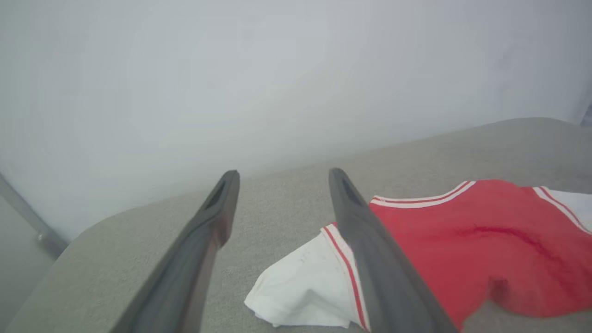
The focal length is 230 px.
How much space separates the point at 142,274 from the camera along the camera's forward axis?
28.5 cm

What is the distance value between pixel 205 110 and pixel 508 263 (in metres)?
0.560

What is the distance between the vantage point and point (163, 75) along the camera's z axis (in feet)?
1.569

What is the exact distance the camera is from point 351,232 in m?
0.076

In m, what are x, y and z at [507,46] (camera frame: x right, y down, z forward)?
(0.611, -0.328, 0.615)

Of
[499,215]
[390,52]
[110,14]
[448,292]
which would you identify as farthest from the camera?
[390,52]

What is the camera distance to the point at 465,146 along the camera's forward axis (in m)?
0.438

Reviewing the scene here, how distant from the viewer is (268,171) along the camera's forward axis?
0.633 metres

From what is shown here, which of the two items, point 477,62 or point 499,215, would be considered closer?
point 499,215

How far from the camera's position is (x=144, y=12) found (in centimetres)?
42.2

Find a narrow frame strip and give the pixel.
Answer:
(27, 212)

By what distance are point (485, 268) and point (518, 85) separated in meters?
0.823

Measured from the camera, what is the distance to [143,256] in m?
0.313

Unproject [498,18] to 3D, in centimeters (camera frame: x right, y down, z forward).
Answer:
(54.6, -38.0, 57.3)

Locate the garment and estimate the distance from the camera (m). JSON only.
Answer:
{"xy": [485, 245], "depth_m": 0.202}

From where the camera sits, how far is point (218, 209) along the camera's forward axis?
8.0 centimetres

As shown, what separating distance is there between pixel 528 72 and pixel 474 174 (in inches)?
24.72

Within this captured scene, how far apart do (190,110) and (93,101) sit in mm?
199

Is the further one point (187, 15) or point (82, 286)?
point (187, 15)
